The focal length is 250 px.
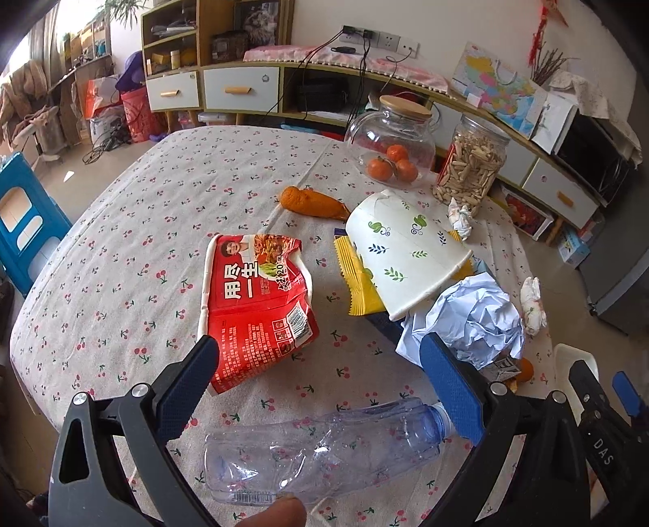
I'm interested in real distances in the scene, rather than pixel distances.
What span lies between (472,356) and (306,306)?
0.118 meters

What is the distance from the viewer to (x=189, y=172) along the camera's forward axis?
34.1 cm

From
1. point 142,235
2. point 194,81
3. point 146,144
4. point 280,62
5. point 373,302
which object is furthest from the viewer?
point 146,144

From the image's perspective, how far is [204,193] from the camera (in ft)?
1.022

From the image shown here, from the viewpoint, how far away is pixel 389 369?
20.1cm

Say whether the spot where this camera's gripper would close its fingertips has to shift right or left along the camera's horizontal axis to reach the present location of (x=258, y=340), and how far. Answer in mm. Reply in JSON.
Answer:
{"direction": "left", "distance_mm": 39}

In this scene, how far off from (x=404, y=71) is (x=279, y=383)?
0.964 meters

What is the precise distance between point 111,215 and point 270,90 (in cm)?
78.7

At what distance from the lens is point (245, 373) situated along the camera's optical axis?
14.2cm

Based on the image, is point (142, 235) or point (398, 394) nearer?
point (398, 394)

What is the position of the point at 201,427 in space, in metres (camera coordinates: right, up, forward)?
(-0.093, -0.125, 0.151)

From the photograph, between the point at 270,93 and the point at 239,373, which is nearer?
the point at 239,373

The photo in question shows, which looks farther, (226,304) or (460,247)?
(226,304)

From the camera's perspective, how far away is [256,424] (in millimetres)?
161

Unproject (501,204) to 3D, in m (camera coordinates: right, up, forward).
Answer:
(0.719, 0.250, 0.775)

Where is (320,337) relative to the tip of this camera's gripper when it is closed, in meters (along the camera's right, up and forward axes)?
(0.001, -0.026, 0.084)

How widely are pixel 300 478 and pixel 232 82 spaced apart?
1153 mm

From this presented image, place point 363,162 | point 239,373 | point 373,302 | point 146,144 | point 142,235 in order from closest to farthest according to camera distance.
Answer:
point 239,373 < point 373,302 < point 142,235 < point 363,162 < point 146,144

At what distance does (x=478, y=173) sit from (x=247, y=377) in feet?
1.279

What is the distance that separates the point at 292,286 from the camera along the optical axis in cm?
19.4

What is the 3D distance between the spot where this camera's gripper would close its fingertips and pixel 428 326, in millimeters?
65

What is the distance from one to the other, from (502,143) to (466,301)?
0.983ft

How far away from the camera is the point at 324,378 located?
0.629ft

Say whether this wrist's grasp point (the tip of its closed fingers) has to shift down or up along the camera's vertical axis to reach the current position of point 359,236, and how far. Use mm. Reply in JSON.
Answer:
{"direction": "up", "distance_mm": 57}

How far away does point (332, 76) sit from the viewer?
2.439 feet

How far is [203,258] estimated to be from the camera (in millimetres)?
246

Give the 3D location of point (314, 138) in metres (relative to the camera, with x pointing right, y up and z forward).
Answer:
(-0.009, 0.246, 0.430)
